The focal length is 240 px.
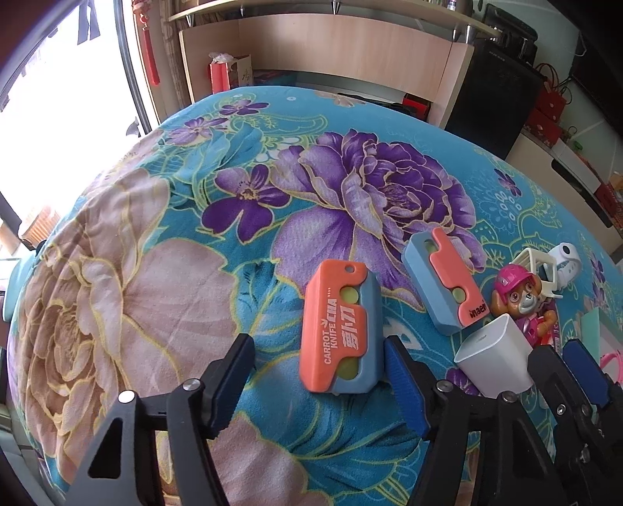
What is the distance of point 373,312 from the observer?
0.377 ft

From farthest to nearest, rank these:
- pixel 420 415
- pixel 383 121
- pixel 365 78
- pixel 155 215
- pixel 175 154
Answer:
pixel 365 78 > pixel 383 121 > pixel 175 154 > pixel 155 215 > pixel 420 415

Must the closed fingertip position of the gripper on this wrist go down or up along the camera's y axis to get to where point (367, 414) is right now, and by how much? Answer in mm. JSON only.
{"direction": "down", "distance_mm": 38}

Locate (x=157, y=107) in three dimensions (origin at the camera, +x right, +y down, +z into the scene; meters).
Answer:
(-0.855, -0.899, 0.832)

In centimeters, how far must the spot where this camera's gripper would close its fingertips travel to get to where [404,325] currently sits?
5.3

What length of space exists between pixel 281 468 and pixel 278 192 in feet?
0.596

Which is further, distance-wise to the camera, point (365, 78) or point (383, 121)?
point (365, 78)

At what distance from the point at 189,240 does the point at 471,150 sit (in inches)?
13.68

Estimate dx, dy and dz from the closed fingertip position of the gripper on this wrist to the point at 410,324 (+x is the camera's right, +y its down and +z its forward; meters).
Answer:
(0.057, -0.005, 0.004)

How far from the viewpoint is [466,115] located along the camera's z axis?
0.766 metres

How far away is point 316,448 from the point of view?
97 millimetres

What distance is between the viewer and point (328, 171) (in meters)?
0.192

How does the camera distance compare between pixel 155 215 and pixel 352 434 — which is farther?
pixel 155 215

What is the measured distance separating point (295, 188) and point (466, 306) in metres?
0.148

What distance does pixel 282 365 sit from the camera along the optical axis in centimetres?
11.8

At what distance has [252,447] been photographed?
0.311 feet

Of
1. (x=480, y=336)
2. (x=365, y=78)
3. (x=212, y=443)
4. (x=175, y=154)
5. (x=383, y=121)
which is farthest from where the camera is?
(x=365, y=78)

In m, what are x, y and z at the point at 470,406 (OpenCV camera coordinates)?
(0.056, 0.048, 0.064)

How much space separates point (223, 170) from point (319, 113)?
16.3 cm

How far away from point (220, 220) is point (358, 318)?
11.8 centimetres

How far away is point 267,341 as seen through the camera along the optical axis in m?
0.124

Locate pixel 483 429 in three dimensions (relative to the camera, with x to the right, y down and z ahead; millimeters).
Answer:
(61, 57, 57)

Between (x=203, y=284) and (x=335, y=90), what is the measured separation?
1.606 metres

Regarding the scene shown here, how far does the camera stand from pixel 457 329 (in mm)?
119

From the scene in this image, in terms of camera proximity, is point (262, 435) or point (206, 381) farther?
point (262, 435)

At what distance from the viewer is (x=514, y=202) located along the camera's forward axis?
202mm

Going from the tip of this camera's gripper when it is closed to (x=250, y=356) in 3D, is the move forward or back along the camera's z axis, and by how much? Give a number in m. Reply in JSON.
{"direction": "back", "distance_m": 0.023}
